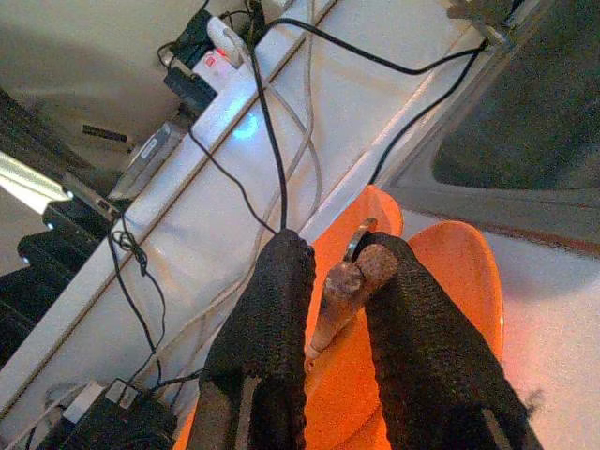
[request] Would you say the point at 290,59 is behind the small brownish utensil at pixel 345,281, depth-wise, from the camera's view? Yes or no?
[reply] yes
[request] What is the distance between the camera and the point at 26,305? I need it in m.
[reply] 0.56 metres
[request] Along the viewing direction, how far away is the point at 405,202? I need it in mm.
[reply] 376 millimetres
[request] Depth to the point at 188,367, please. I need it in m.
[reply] 0.53 metres
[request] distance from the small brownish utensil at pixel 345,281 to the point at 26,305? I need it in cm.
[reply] 64 centimetres
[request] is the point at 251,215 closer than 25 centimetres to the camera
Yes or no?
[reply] no
